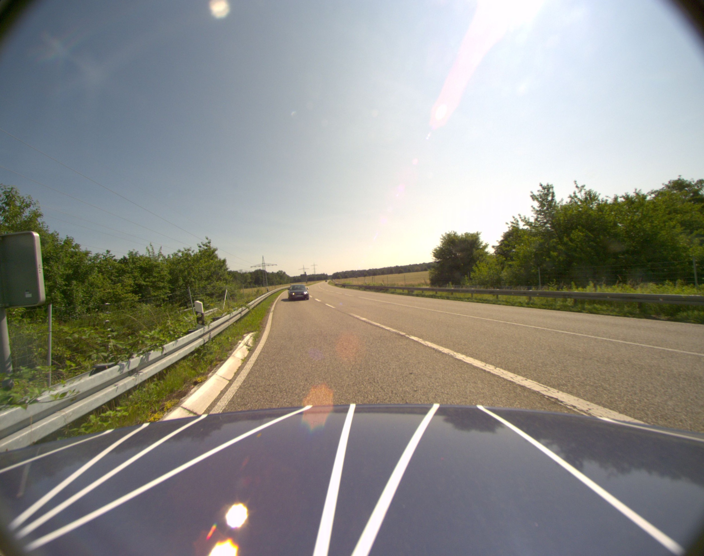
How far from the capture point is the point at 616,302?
9337 millimetres

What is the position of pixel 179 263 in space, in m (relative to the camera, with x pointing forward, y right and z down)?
(17.58, -12.38, -1.21)

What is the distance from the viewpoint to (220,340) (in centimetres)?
630

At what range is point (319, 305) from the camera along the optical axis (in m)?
17.7

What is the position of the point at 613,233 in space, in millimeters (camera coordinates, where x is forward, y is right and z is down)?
(15400, 16212, -2936)

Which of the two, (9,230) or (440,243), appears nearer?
(9,230)

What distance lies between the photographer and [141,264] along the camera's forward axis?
12038 mm

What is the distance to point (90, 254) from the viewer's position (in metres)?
11.9

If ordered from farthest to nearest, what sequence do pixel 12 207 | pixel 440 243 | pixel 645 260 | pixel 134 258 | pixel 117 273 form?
1. pixel 440 243
2. pixel 645 260
3. pixel 134 258
4. pixel 117 273
5. pixel 12 207

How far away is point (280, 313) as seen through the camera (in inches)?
536

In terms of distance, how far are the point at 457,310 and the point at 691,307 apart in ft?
24.2

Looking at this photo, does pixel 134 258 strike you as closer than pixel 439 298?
Yes

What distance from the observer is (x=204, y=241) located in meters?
18.6

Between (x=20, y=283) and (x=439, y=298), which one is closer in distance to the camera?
(x=20, y=283)

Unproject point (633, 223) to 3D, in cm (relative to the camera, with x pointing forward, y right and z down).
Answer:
(1556, 1764, -360)

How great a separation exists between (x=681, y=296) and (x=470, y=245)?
21.9 m

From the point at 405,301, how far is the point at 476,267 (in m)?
14.8

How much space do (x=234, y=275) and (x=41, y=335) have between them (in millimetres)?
19661

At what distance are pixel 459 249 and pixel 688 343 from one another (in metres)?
23.9

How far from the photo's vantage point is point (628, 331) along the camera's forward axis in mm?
7250

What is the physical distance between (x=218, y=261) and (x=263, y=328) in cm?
1528

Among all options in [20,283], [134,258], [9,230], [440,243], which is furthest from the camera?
[440,243]

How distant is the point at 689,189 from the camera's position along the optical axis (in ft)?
69.9
